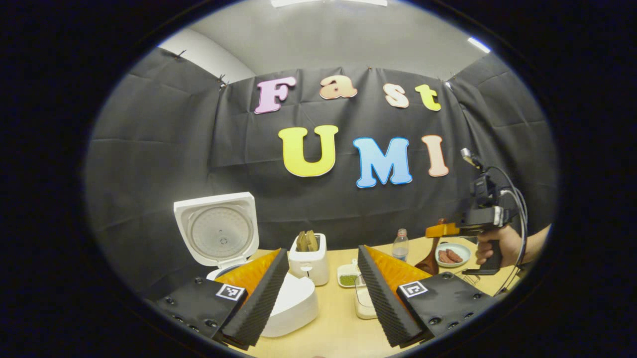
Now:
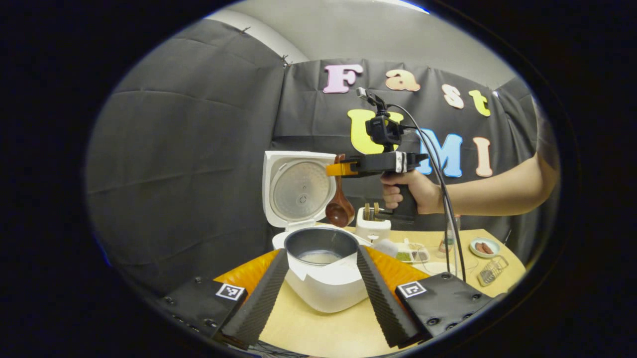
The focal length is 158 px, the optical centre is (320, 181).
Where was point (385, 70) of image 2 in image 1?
[320, 78]
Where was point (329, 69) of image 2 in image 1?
[261, 86]
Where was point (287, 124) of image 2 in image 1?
[221, 153]
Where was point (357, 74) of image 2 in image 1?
[290, 88]
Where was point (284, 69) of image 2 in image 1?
[219, 91]
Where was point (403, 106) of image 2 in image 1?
[339, 115]
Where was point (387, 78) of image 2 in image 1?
[321, 87]
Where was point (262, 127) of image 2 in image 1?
[197, 160]
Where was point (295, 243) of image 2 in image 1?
hidden
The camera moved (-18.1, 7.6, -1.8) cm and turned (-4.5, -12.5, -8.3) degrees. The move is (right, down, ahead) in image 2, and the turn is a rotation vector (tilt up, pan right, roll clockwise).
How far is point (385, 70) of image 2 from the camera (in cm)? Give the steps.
Match in image 1: (320, 78)
Lens distortion: too large to triangulate
Depth by eye ≈ 82.8 cm
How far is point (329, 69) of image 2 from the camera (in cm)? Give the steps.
Match in image 1: (261, 86)
Lens distortion: too large to triangulate
Depth by eye ≈ 92.8 cm
